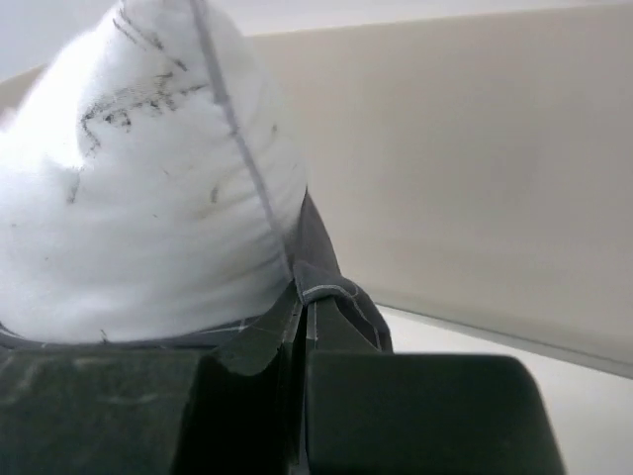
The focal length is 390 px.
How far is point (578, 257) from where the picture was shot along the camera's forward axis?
1.792 ft

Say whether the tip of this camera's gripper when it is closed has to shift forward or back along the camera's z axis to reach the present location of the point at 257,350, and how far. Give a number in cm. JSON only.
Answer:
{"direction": "back", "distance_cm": 7.2}

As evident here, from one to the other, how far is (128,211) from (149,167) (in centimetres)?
1.6

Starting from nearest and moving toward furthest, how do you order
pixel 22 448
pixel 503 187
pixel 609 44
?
1. pixel 22 448
2. pixel 609 44
3. pixel 503 187

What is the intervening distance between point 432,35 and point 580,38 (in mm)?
148

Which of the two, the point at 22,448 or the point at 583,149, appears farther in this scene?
the point at 583,149

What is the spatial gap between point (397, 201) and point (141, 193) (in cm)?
52.9

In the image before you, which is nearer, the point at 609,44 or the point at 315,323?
the point at 315,323

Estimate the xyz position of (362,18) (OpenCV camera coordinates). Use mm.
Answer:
(47, -272, 484)

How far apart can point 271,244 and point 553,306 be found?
2.077 ft

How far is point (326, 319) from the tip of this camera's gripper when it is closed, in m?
0.051

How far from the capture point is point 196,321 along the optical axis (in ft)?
0.461

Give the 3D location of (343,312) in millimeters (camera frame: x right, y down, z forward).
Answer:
(6, 24, 121)

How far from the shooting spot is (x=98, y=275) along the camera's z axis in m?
0.135

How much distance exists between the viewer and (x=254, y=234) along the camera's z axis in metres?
0.137

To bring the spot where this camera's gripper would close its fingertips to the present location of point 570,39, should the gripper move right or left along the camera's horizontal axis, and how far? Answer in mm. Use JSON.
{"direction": "right", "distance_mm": 255}

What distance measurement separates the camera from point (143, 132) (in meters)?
0.119

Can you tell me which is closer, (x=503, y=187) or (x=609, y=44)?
(x=609, y=44)

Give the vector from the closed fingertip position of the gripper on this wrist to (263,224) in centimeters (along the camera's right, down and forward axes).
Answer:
(-1.6, -2.3, -1.2)

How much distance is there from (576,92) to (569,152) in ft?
0.241

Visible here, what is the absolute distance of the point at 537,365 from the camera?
0.663 m

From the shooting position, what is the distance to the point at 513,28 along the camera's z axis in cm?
40.6

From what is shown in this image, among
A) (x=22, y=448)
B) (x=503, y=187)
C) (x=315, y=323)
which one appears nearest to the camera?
(x=22, y=448)

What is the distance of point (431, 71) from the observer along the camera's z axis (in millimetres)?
469

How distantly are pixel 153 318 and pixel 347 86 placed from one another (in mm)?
465

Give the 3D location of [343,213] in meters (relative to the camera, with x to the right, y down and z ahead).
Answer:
(0.032, -0.038, 0.693)

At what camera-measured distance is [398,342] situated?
748 millimetres
